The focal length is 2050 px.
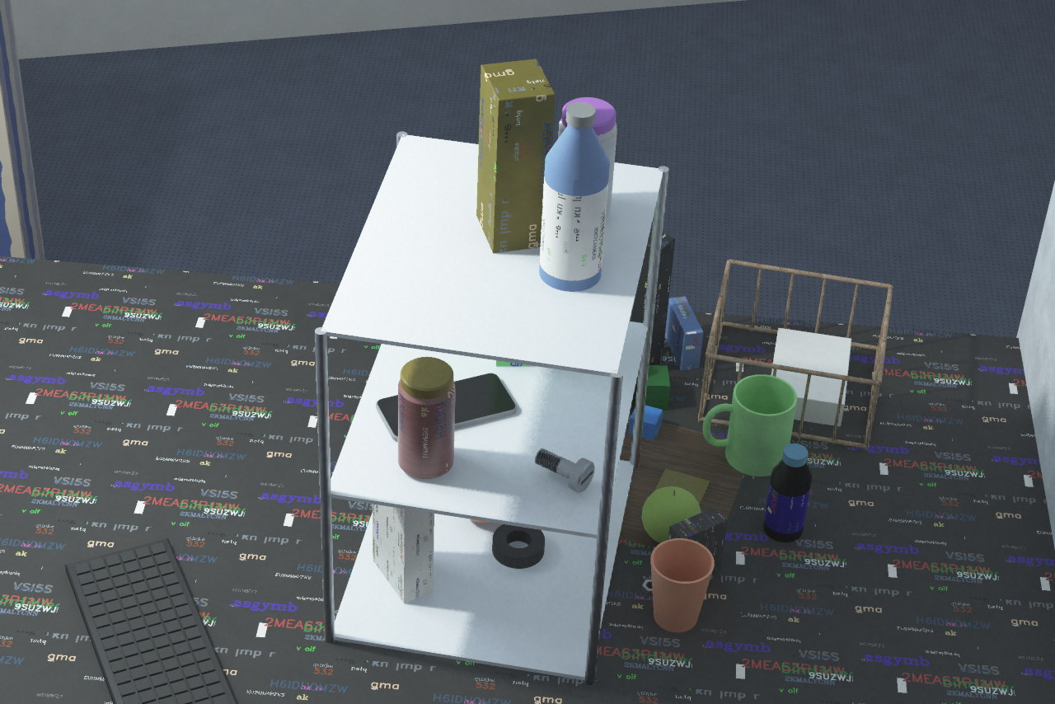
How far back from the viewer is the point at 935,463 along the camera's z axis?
2749 mm

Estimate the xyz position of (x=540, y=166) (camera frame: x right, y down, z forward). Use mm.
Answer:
(14, -201, 2222)

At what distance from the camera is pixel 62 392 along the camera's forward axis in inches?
109.80

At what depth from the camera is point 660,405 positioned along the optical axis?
2806 millimetres

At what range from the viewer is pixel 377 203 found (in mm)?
2346

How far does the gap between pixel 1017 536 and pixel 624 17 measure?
2792 mm

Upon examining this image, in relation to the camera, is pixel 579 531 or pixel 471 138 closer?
pixel 579 531

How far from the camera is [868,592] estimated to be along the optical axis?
100.68 inches

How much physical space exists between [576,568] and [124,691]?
1.881ft

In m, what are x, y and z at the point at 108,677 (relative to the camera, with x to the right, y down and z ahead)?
(-0.486, 0.377, 2.381)

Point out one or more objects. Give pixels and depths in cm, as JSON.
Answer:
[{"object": "bolt", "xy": [568, 469], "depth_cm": 231.7}, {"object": "jar", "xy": [426, 418], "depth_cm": 226.8}]

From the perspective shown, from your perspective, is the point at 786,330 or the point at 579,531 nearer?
the point at 579,531

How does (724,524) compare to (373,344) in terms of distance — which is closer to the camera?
(724,524)

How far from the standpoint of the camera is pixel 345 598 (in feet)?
8.22

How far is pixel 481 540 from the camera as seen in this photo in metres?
2.59

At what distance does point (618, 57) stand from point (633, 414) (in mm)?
2424

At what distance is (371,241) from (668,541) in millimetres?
526

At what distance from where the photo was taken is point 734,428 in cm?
269.1
